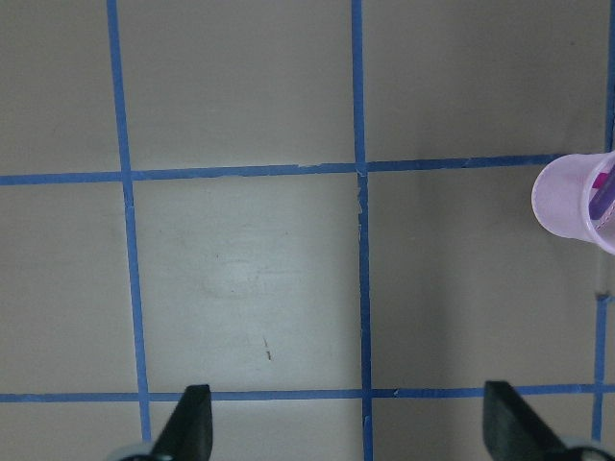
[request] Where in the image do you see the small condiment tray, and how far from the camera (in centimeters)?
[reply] not visible
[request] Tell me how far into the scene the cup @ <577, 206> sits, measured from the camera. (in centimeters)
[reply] around 36.0cm
